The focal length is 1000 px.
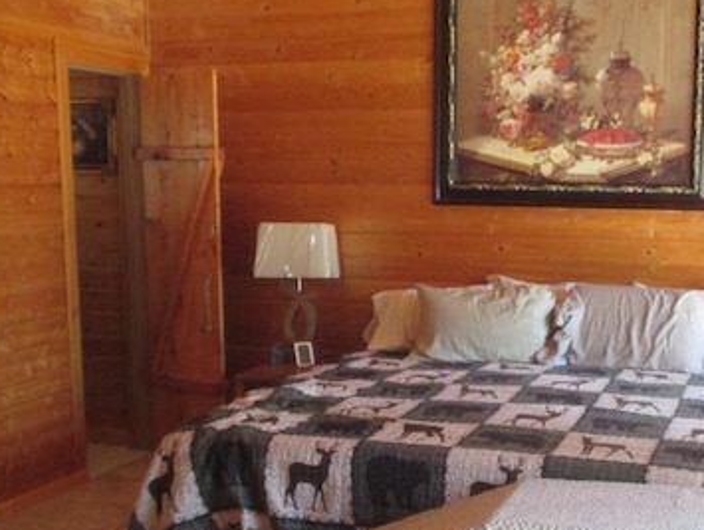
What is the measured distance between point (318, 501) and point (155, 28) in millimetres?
3129

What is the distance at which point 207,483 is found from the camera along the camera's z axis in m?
3.17

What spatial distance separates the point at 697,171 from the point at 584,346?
0.95 metres

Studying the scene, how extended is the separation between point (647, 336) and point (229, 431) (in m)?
1.81

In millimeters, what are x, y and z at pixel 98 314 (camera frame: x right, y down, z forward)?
(-1381, 278, 5626)

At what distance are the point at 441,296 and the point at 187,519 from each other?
160 cm

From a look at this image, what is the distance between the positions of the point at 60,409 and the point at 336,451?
2.10 meters

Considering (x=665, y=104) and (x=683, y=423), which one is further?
(x=665, y=104)

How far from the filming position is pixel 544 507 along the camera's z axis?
246 centimetres

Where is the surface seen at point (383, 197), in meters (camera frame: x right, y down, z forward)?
(0.16, -0.32, 4.89)

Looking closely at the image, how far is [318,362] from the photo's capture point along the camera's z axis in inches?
197

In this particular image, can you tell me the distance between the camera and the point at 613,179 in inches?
175

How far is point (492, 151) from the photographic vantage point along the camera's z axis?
184 inches

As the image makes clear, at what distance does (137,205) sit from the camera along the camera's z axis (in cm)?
529

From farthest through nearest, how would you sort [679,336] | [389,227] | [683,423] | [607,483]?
[389,227] → [679,336] → [683,423] → [607,483]

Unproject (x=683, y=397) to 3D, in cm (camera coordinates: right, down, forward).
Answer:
(119, 48, 348)

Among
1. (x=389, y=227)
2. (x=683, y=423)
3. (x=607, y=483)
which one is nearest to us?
(x=607, y=483)

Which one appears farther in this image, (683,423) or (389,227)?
(389,227)

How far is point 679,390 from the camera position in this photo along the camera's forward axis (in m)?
3.60

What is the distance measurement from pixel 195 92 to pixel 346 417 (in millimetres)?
2199

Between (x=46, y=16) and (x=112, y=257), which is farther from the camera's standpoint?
(x=112, y=257)

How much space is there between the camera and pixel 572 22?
14.7 ft

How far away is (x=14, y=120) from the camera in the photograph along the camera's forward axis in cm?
439
